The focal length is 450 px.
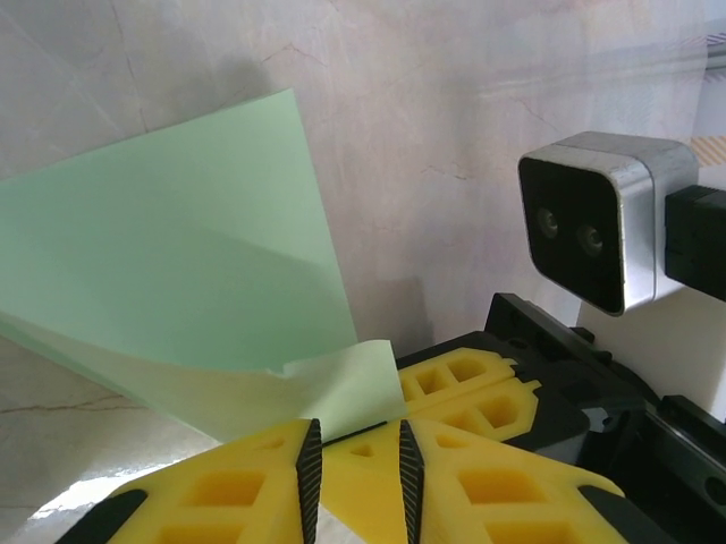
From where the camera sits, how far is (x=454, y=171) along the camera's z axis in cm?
17.4

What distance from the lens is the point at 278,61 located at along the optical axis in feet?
0.353

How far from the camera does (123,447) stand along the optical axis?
9.4 cm

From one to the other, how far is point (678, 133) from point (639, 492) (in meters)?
0.592

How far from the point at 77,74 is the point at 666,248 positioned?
131mm

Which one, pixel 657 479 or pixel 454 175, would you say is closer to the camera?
pixel 657 479

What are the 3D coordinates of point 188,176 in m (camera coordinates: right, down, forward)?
(-0.036, -0.021, 0.095)

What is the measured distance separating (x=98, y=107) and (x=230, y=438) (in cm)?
8.1

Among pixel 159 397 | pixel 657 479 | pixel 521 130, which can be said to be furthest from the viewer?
pixel 521 130

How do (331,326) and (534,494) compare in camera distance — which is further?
(331,326)

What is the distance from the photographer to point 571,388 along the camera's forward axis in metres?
0.121

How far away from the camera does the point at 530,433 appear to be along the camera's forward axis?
11.0 cm

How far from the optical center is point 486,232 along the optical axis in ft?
0.664

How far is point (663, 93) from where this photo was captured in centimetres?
44.7

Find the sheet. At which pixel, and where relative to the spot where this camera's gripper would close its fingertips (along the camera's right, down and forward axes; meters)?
(171, 261), offset (-0.040, -0.038, 0.002)

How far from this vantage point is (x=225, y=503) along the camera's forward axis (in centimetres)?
7.1

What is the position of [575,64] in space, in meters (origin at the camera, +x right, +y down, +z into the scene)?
(0.127, -0.121, 0.255)

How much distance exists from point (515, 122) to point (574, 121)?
0.278 ft
